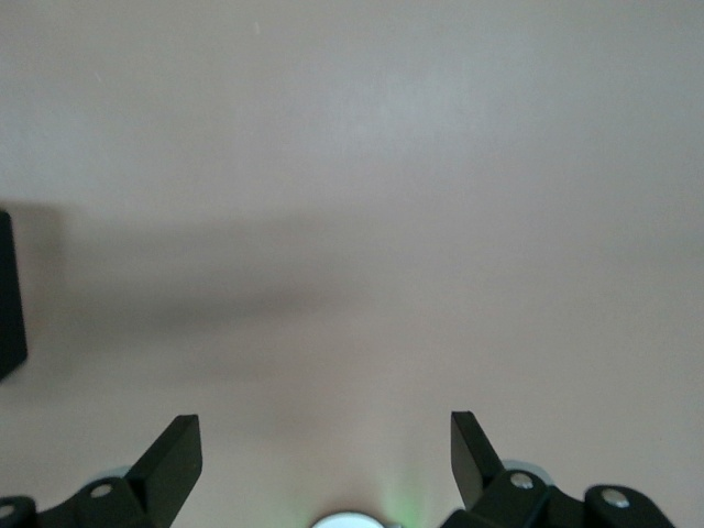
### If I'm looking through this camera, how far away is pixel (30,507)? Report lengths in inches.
3.9 in

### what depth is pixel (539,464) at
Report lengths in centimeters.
68.1 cm

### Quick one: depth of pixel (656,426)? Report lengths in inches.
26.3 in

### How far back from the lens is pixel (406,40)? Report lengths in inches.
20.6 in

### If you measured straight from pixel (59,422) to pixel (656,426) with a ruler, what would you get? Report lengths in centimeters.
92.6 cm

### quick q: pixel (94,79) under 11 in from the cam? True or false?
False

